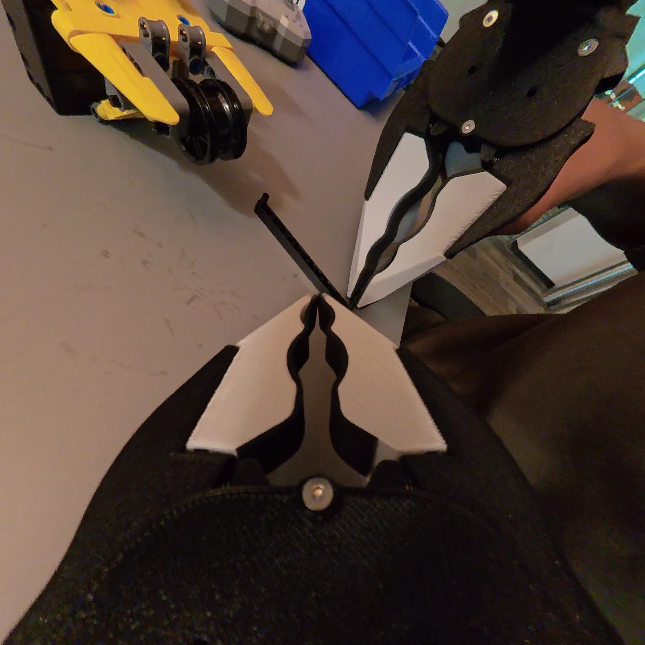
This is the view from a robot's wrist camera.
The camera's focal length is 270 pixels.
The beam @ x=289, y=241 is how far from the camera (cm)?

19.8 cm

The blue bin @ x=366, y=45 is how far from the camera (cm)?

30.3 cm

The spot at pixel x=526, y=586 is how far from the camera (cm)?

4.1 cm

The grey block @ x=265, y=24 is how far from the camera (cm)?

26.5 cm

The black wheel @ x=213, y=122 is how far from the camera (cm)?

11.0 cm

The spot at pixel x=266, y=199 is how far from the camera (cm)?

19.8 cm

